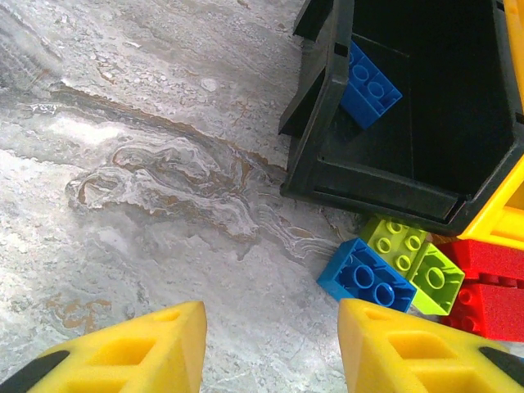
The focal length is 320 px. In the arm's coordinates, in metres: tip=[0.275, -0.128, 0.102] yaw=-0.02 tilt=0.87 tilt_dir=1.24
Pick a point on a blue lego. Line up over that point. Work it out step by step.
Blue lego: at (355, 273)
Going straight down, the gripper lands at: (214, 318)
Offset right in the picture ≈ 0.074 m
Offset up in the picture ≈ 0.023 m
Picture right, in the arm's axes = (cos(yaw), sin(yaw)) = (cos(-0.02), sin(-0.02)) = (1.000, -0.020)
Picture up, in the arm's axes = (-sin(yaw), cos(yaw)) = (0.020, 1.000)
Move = offset right × picture right + offset up × picture up = 0.074 × (1.000, -0.020) + 0.023 × (0.020, 1.000) = (0.074, 0.022) m
Target = tip + move = (0.275, -0.128) + (0.074, 0.022) = (0.349, -0.106) m
Length of the move = √(0.074² + 0.022²) = 0.077 m
Lined up to begin with (within 0.02 m)? 0.077 ≥ 0.02, so no
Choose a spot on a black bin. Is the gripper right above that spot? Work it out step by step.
Black bin: at (426, 167)
Going straight down, the gripper lands at: (214, 318)
Offset right in the picture ≈ 0.143 m
Offset up in the picture ≈ 0.102 m
Picture right, in the arm's axes = (cos(yaw), sin(yaw)) = (cos(-0.02), sin(-0.02)) = (1.000, -0.020)
Picture up, in the arm's axes = (-sin(yaw), cos(yaw)) = (0.020, 1.000)
Move = offset right × picture right + offset up × picture up = 0.143 × (1.000, -0.020) + 0.102 × (0.020, 1.000) = (0.145, 0.099) m
Target = tip + move = (0.275, -0.128) + (0.145, 0.099) = (0.420, -0.029) m
Length of the move = √(0.145² + 0.099²) = 0.176 m
Lined up (within 0.02 m)? 0.176 ≥ 0.02, so no
